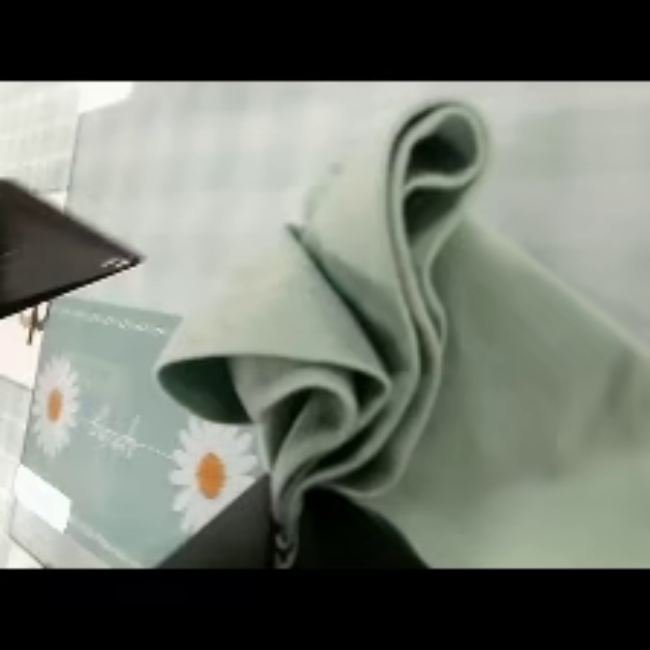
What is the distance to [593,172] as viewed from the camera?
36.4 centimetres

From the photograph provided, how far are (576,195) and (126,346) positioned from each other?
47.0 centimetres

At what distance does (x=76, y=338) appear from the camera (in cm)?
78.1

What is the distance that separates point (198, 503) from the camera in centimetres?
58.5

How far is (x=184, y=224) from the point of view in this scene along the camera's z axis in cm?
64.6

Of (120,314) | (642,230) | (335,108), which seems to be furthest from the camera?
(120,314)

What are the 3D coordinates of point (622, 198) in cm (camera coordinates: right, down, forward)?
(17.9, -8.6, 35.2)

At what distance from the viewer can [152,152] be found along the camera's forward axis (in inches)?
27.72

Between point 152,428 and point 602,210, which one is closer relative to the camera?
point 602,210

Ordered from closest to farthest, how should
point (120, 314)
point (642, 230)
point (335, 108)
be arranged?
1. point (642, 230)
2. point (335, 108)
3. point (120, 314)

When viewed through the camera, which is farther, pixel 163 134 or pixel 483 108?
pixel 163 134

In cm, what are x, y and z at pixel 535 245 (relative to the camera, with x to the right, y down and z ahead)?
(14.5, -6.7, 38.3)

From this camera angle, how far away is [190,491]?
0.594 metres

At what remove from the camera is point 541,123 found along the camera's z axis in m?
0.390

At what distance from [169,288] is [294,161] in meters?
0.189

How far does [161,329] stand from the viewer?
2.154 feet

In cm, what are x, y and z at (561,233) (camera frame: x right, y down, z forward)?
(15.6, -7.1, 37.3)

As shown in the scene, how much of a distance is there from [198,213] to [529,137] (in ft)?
1.074

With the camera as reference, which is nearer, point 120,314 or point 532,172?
point 532,172

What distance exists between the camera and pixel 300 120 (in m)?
0.540

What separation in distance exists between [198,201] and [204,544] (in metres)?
0.532

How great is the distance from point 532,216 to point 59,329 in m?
0.601
